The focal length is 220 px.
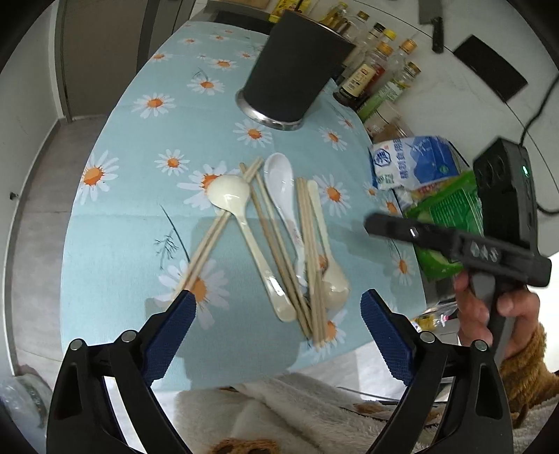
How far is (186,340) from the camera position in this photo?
0.143 metres

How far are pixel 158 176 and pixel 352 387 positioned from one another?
1.488m

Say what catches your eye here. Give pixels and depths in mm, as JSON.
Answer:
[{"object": "daisy tablecloth", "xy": [115, 244], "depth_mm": 143}, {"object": "black holder", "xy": [293, 73], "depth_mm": 213}, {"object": "white spoon", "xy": [283, 189], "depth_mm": 228}]

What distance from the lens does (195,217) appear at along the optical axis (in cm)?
18.6

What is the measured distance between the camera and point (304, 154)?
28.9 centimetres

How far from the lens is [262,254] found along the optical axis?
202mm

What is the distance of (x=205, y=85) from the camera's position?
10.53 inches

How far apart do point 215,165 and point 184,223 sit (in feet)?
0.251

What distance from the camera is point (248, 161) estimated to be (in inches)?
9.45

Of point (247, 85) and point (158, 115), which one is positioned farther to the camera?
point (247, 85)

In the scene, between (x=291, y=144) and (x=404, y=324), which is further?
(x=291, y=144)

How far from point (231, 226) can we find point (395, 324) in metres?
0.161

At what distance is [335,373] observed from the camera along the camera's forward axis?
107.2 cm

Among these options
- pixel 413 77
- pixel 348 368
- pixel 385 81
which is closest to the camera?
pixel 413 77

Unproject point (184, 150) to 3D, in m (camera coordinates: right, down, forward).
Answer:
(-0.106, -0.091, 0.208)

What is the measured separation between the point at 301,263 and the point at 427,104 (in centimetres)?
44.5

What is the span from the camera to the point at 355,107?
0.455m

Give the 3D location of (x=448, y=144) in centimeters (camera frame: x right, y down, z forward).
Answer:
(31.6, -16.8, 28.9)
